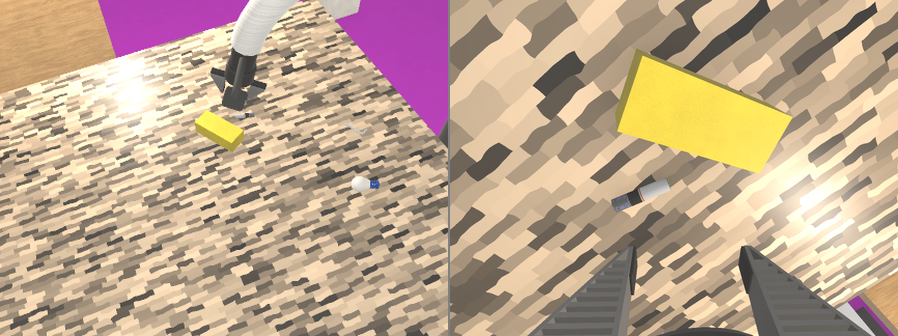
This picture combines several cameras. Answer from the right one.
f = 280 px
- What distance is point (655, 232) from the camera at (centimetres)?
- It's 23.9 cm away.
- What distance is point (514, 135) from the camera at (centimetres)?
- It's 17.8 cm away.
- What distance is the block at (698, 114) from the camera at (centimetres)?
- It's 16.3 cm away.
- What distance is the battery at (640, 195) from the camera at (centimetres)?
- It's 20.7 cm away.
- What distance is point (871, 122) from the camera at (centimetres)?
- It's 23.3 cm away.
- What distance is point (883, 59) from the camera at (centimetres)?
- It's 20.7 cm away.
